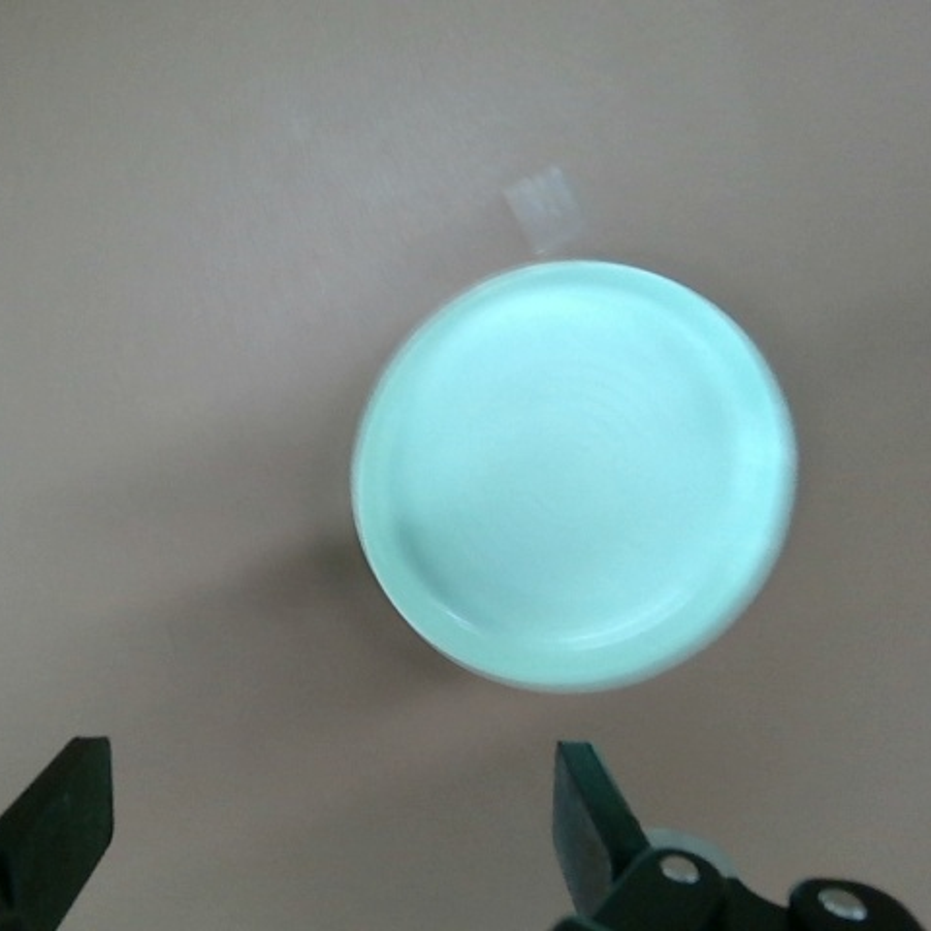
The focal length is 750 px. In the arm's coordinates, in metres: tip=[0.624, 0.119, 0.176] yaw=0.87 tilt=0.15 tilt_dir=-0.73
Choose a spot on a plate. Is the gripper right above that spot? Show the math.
Plate: pixel (573, 470)
Going straight down, the gripper lands at: (360, 520)
Gap right in the image ≈ 0.095 m
Gap up in the image ≈ 0.020 m
Image right, in the arm's axes = (cos(yaw), sin(yaw)) = (cos(0.87), sin(0.87)) = (0.645, 0.764)
Image up, in the arm's axes = (-sin(yaw), cos(yaw)) = (-0.764, 0.645)
Move = gap right × image right + gap up × image up = 0.095 × (0.645, 0.764) + 0.020 × (-0.764, 0.645) = (0.046, 0.085) m
New position = tip + move = (0.624, 0.119) + (0.046, 0.085) = (0.670, 0.204) m
Length of the move = √(0.046² + 0.085²) = 0.097 m
Lined up (within 0.02 m)? 0.097 ≥ 0.02, so no
